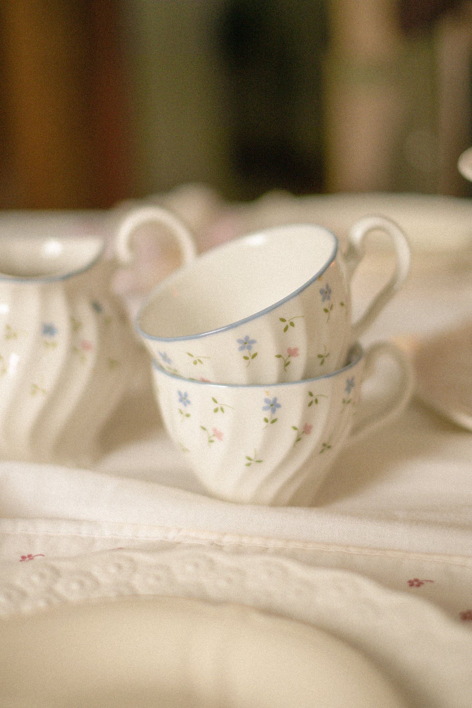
### Find the depth of the spot at <24, 364>.
A) 21.8 centimetres
B) 40.1 centimetres
B

### Find the depth of the teacup rim at <339, 372>.
A) 58.1 centimetres
B) 36.5 centimetres
C) 92.6 centimetres
B

### Find the depth of the spot at <41, 340>.
A) 40.3 centimetres
B) 25.5 centimetres
A

### Find the depth of the spot at <167, 517>.
A) 36.3 centimetres
B) 25.5 centimetres
A

### Find the depth of the spot at <13, 449>.
A) 29.6 centimetres
B) 41.6 centimetres
B

### In three-dimensional space, how far apart are the teacup rim at <339, 372> and the spot at <167, 517>?
A) 17.3 centimetres
B) 8.6 centimetres
B

